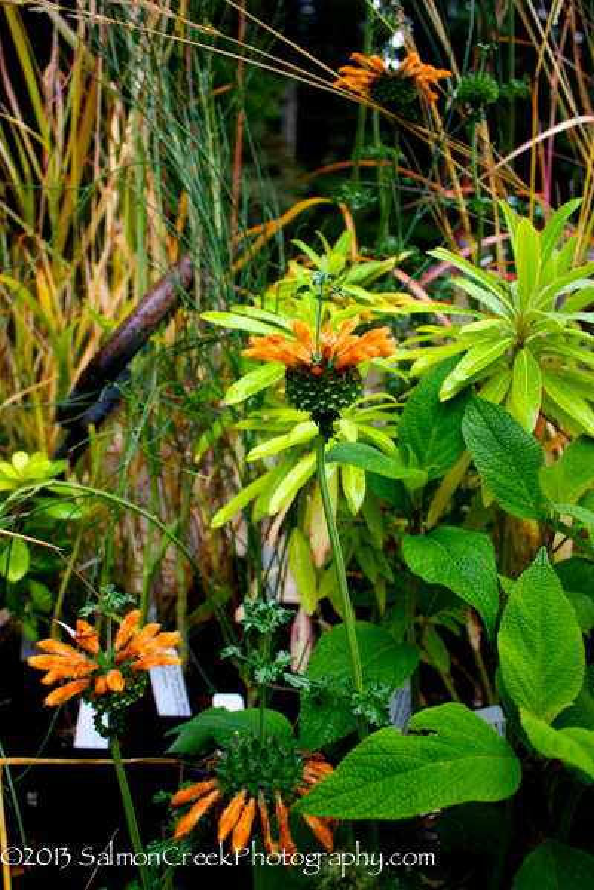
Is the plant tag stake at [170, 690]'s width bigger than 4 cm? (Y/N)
N
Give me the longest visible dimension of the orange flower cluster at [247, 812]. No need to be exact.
~8 cm
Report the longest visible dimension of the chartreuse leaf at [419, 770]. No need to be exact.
~10 cm
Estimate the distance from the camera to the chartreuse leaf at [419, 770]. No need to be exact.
~38 cm
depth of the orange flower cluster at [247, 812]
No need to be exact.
~39 cm
